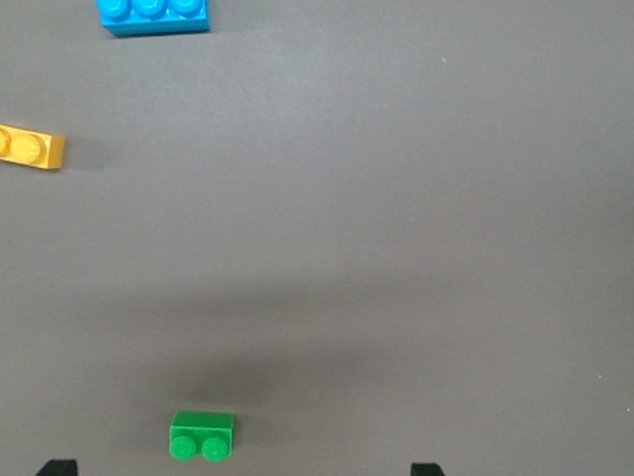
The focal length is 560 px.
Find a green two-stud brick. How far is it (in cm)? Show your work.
Pixel: (196, 433)
Opposite edges: (169, 435), (231, 438)
Size in the image = √((231 − 169)² + (438 − 435)²) = 62 px
Real size ≈ 6.2 cm
Depth = focal length × real size / size in the image = 560 × 6.2 / 62 = 56.0 cm
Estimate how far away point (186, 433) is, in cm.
56.1
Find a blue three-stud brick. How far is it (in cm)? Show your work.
Pixel: (148, 9)
Opposite edges: (99, 11), (206, 5)
Size in the image = √((206 − 99)² + (11 − 5)²) = 107 px
Real size ≈ 9.3 cm
Depth = focal length × real size / size in the image = 560 × 9.3 / 107 = 48.7 cm
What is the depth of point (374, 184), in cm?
56.7
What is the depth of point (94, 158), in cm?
55.4
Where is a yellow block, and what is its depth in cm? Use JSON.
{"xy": [22, 146], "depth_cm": 50.6}
